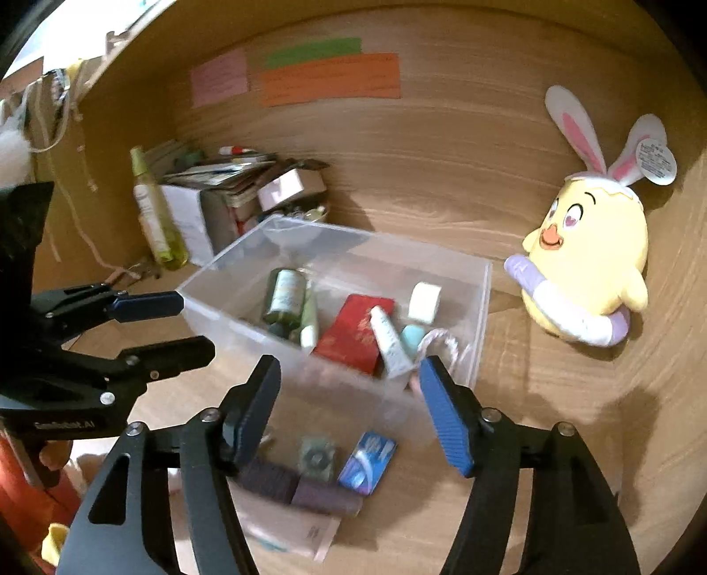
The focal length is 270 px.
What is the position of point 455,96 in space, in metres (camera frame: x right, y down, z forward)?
(0.128, -0.236, 0.244)

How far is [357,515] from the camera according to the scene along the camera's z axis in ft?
0.479

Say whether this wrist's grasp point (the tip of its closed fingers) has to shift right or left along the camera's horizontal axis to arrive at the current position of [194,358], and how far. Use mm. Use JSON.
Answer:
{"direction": "left", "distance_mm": 83}

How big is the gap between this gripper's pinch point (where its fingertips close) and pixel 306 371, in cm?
6.3

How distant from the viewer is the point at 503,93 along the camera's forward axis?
215 millimetres

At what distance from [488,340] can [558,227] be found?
138 millimetres

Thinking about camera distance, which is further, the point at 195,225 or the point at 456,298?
the point at 195,225

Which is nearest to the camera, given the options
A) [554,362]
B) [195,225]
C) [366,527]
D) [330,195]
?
[366,527]

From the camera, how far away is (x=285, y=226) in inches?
12.68

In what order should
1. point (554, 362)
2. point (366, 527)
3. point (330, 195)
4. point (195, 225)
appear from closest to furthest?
point (366, 527) → point (554, 362) → point (195, 225) → point (330, 195)

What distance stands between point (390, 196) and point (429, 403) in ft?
1.065

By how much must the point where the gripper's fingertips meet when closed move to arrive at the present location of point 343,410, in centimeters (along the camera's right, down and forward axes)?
(-0.5, 5.7, 7.7)

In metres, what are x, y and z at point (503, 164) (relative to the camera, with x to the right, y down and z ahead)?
(0.195, -0.161, 0.273)

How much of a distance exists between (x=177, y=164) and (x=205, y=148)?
0.212 feet

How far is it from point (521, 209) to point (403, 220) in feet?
0.567

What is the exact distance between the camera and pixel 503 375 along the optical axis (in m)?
0.221

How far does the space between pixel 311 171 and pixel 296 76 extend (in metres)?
0.152

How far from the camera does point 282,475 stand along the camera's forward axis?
0.468ft

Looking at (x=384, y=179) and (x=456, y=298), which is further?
(x=384, y=179)

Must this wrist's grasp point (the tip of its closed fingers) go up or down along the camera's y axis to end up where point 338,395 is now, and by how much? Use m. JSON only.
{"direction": "down", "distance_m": 0.036}

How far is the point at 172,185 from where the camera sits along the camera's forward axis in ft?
1.049

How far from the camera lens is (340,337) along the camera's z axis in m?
0.258

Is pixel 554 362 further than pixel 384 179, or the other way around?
pixel 384 179

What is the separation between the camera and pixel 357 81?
0.276 meters

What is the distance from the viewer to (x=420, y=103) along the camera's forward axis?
26.9cm

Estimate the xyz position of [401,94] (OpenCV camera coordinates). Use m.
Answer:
(0.066, -0.249, 0.269)

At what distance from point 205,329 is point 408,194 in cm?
30.6
